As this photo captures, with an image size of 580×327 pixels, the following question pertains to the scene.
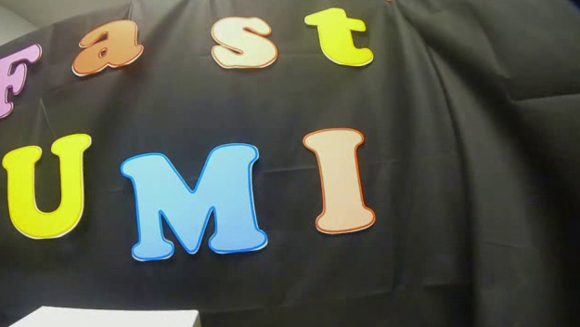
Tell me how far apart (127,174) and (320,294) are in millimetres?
573

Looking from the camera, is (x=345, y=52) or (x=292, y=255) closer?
(x=292, y=255)

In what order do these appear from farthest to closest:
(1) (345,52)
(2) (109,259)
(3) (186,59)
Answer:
1. (1) (345,52)
2. (3) (186,59)
3. (2) (109,259)

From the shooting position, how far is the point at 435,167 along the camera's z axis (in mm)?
737

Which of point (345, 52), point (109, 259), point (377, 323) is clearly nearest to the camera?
point (109, 259)

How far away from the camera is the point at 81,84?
664 mm

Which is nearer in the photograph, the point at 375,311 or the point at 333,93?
the point at 375,311

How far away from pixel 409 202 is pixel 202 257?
0.543 m

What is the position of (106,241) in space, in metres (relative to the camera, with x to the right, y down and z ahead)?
(-0.439, 0.198, 0.588)

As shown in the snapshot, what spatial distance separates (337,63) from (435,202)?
498 mm

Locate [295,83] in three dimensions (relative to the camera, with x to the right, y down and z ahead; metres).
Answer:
(0.023, -0.244, 0.768)

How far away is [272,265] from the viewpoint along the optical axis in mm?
646

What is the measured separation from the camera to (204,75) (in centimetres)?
72.9

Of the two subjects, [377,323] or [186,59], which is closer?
[377,323]

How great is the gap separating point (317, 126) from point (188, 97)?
1.084 feet

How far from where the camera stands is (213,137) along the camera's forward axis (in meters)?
0.693

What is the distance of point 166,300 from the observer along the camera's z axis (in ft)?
1.910

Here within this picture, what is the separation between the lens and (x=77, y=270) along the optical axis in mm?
554

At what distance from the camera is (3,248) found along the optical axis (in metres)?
0.509

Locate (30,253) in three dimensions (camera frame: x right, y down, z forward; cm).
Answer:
(-68.8, 23.1, 53.1)

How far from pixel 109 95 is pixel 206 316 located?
0.697 meters

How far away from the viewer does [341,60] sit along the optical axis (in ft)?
2.684

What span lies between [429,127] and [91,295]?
1.030 meters
